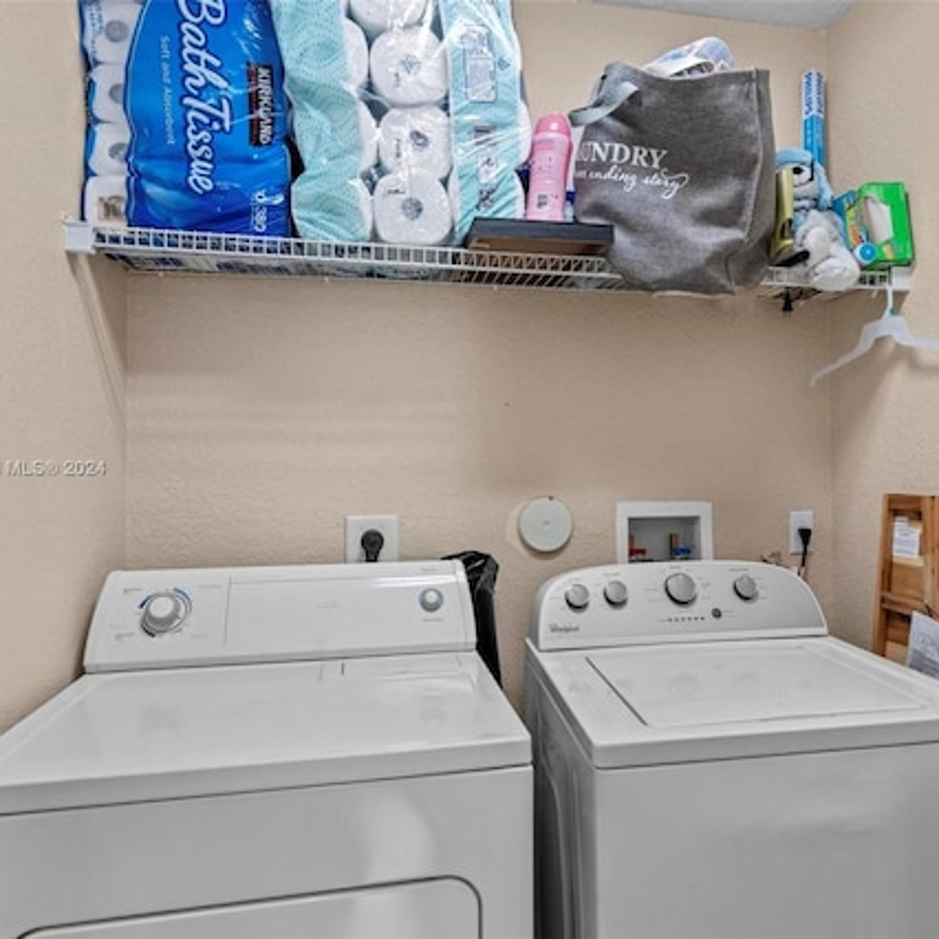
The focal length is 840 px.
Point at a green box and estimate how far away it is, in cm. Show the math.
Location: (878, 225)
Edges: (860, 186), (893, 265)
Apparent span = √((893 - 860)² + (265 - 186)²) = 86 px
True span ≈ 15.9 cm
Depth = focal length · true span / apparent span = 840 · 15.9 / 86 = 155.3 cm
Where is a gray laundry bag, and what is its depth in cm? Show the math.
Location: (680, 177)
Edges: (640, 69), (713, 292)
Apparent span = √((713 - 640)² + (292 - 69)²) = 235 px
True span ≈ 41.3 cm
Depth = focal length · true span / apparent span = 840 · 41.3 / 235 = 147.6 cm
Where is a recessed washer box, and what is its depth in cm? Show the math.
Location: (664, 532)
Edges: (618, 532), (713, 532)
Apparent span = 713 - 618 = 95 px
True span ≈ 20.3 cm
Depth = focal length · true span / apparent span = 840 · 20.3 / 95 = 179.5 cm
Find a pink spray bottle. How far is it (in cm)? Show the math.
Location: (549, 168)
Edges: (543, 221), (554, 115)
Apparent span = √((554 - 543)² + (221 - 115)²) = 107 px
True span ≈ 18.9 cm
Depth = focal length · true span / apparent span = 840 · 18.9 / 107 = 148.4 cm
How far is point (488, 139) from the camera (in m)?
1.46
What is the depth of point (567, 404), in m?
1.75
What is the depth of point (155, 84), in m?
1.39
